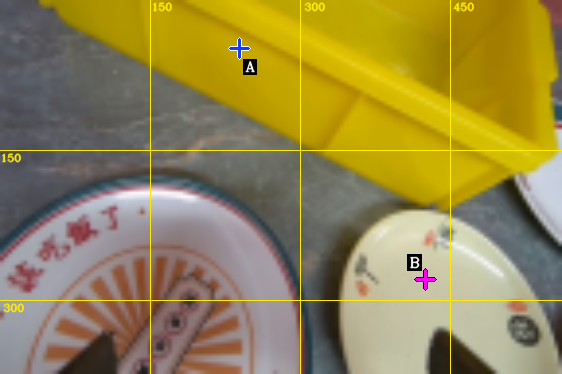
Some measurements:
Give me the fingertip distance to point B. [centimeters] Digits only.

17.7

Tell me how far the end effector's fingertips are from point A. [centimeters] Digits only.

16.3

